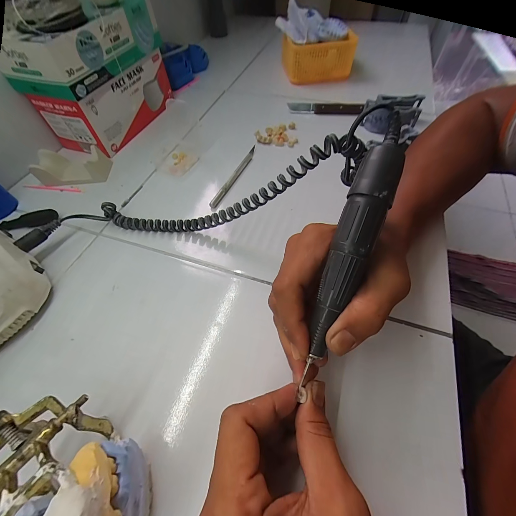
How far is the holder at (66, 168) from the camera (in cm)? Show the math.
Edge pixels: (29, 169), (112, 163)
Physical size ≈ 12.5 cm
Apparent size = √((112 - 29)² + (169 - 163)²) = 83 px
Focal length ≈ 250 px
Distance from the camera = focal length × physical size / apparent size = 250 × 12.5 / 83 = 37.7 cm
